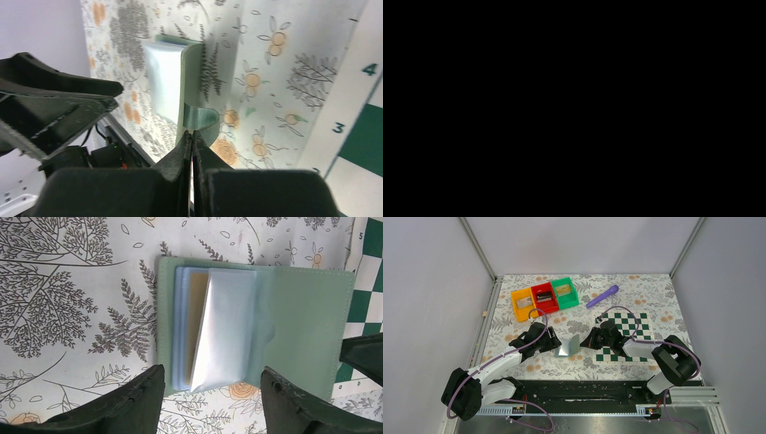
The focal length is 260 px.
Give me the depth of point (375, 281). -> 28.4 cm
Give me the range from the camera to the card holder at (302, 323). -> 18.6 cm
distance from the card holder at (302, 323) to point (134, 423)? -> 14.2 cm
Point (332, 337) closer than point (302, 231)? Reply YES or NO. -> YES
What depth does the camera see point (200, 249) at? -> 19.7 cm
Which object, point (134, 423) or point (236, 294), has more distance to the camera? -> Point (236, 294)
